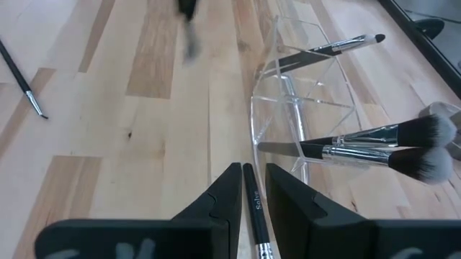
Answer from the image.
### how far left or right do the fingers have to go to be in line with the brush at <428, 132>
Maybe 103 mm to the right.

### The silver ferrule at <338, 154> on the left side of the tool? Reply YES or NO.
NO

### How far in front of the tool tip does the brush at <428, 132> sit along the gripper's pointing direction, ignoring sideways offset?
Around 29 mm forward.

